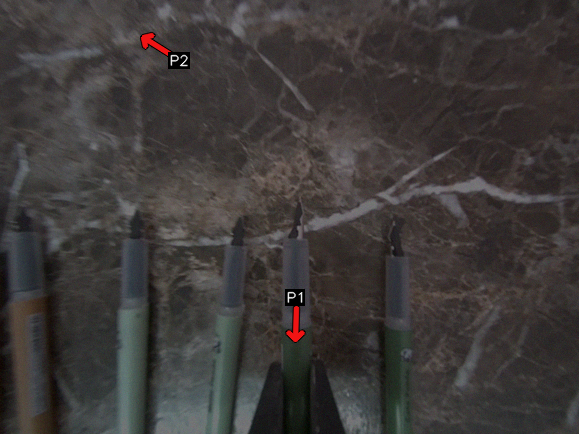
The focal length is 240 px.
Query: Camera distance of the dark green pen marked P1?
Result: 8.5 cm
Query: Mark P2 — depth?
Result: 13.9 cm
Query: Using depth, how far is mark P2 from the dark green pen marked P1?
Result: 16.8 cm
